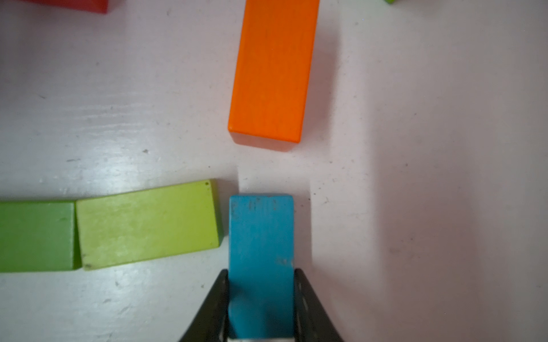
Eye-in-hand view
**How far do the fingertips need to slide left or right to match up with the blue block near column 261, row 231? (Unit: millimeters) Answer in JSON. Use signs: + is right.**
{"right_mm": -2}

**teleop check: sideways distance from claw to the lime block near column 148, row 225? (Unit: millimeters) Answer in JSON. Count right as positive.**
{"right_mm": -53}

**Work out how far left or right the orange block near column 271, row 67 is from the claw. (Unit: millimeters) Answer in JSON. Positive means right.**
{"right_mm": 2}

